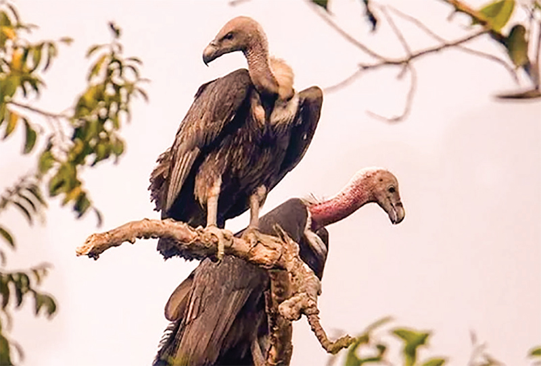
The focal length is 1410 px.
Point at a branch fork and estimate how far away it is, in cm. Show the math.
Pixel: (264, 255)
Edge pixels: (92, 235), (354, 338)
Size in the image = √((354 − 92)² + (338 − 235)²) = 282 px
True size ≈ 71.8 cm
Distance = focal length × true size / size in the image = 1410 × 71.8 / 282 = 359.0 cm
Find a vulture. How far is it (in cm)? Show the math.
Pixel: (234, 138)
Edge pixels: (173, 255), (274, 59)
Size in the image = √((274 − 173)² + (255 − 59)²) = 220 px
True size ≈ 58.9 cm
Distance = focal length × true size / size in the image = 1410 × 58.9 / 220 = 377.5 cm
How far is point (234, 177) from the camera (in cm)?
376.2
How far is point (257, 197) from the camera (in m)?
3.829
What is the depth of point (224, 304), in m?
3.778
